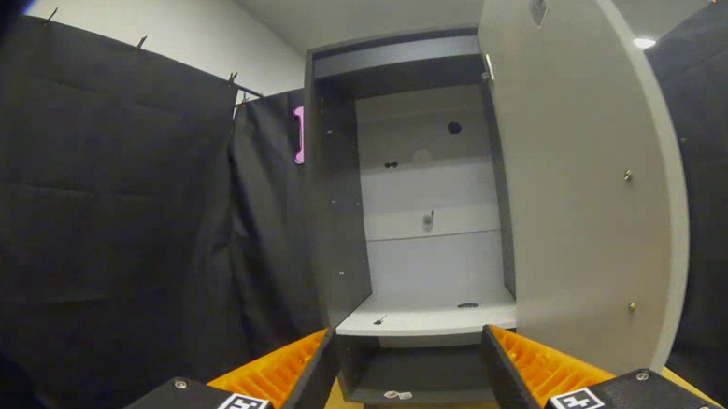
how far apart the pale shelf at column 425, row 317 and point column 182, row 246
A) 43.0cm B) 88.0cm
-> B)
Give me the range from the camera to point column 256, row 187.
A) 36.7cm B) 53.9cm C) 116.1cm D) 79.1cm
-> C)
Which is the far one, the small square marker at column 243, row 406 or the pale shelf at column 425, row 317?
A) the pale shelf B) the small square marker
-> A)
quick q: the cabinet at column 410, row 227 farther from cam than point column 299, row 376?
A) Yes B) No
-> A)
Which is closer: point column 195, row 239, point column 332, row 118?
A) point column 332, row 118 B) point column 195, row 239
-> A)
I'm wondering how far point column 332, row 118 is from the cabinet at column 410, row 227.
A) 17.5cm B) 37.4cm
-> B)
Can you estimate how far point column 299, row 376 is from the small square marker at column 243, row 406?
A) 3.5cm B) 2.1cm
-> A)
